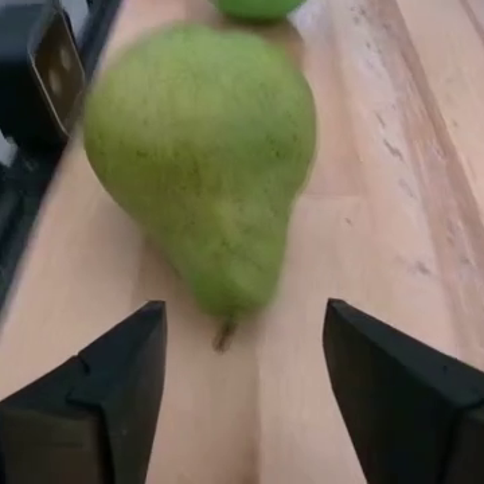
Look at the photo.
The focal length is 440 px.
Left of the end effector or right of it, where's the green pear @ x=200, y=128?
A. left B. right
A. left
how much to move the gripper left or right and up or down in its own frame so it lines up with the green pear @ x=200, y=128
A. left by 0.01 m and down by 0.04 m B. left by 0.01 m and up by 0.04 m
B. left by 0.01 m and up by 0.04 m
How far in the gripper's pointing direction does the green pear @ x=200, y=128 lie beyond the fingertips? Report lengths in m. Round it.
0.03 m
